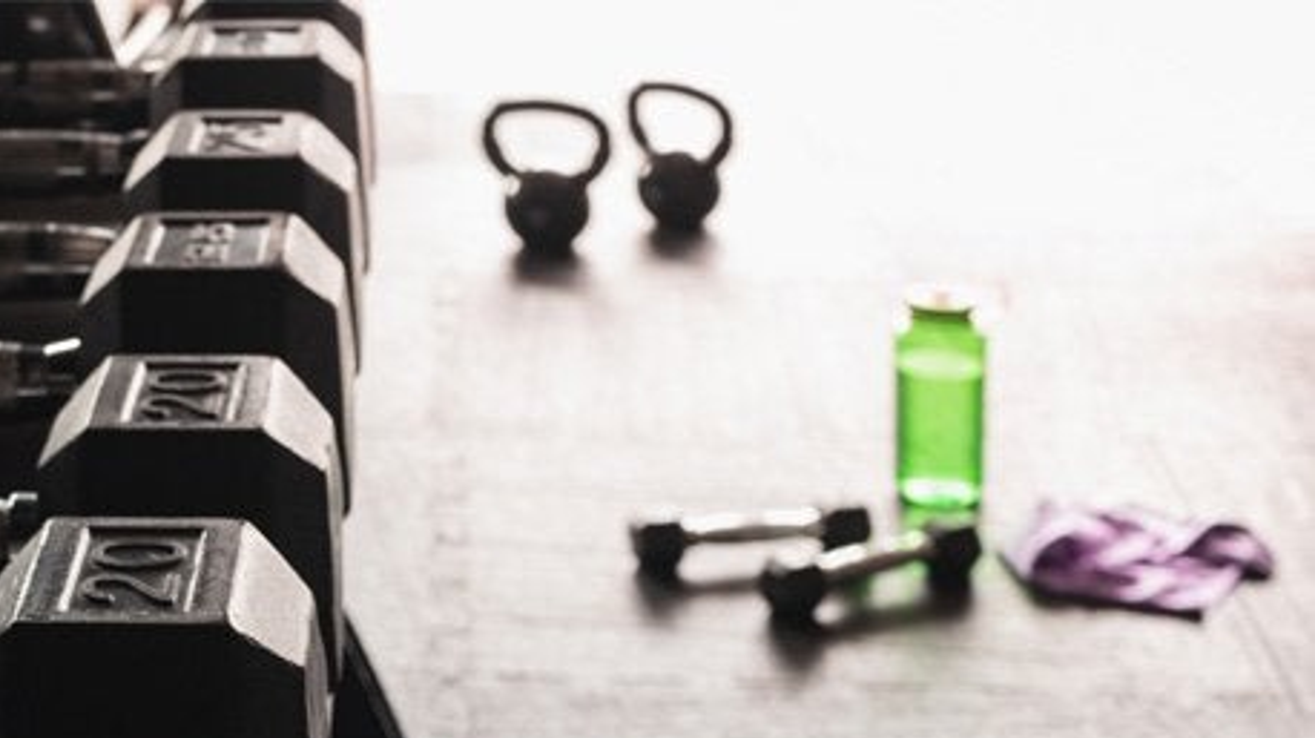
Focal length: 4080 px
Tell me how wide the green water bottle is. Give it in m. About 0.07 m
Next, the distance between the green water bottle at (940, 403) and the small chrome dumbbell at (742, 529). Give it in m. About 0.24 m
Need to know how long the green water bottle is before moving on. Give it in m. About 0.18 m
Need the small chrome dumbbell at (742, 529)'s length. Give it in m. About 0.18 m
